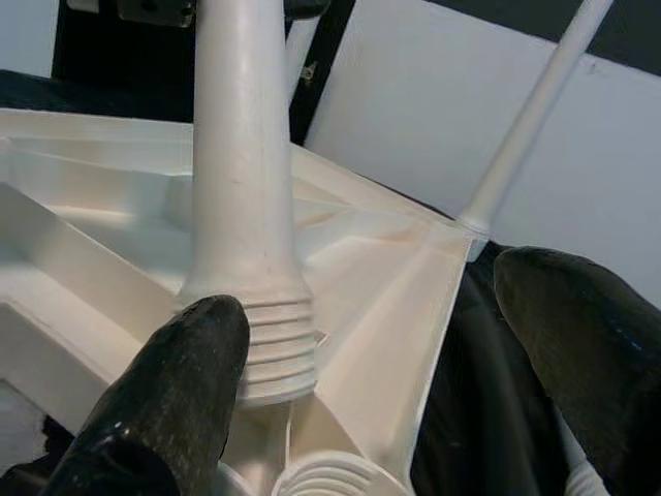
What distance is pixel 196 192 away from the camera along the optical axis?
11.9 cm

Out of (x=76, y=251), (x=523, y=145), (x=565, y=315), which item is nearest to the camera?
(x=565, y=315)

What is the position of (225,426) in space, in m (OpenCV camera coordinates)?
(-0.019, 0.034, 0.077)

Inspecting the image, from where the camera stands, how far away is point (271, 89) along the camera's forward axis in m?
0.125

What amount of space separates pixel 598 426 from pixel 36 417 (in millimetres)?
147

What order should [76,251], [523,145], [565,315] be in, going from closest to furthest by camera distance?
1. [565,315]
2. [76,251]
3. [523,145]

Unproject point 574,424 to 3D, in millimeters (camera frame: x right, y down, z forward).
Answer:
(44, 33, 75)

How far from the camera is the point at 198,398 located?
68 millimetres

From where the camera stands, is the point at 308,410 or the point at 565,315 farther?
the point at 308,410

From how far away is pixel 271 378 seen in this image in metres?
0.102

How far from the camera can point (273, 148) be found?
12.3 centimetres

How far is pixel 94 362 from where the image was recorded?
0.120 meters

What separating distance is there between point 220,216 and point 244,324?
0.117 ft

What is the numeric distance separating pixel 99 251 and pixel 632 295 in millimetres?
152

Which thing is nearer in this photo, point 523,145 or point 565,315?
point 565,315

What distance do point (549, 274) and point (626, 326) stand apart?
0.061 feet

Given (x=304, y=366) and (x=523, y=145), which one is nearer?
(x=304, y=366)

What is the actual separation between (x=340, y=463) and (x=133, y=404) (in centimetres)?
6.6

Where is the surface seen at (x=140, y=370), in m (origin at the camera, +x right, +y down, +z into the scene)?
(-0.030, 0.020, 0.066)

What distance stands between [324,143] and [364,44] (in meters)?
0.209

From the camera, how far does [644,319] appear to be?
6.4 centimetres

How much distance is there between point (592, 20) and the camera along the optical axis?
40.4 centimetres

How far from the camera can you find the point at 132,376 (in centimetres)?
6.6
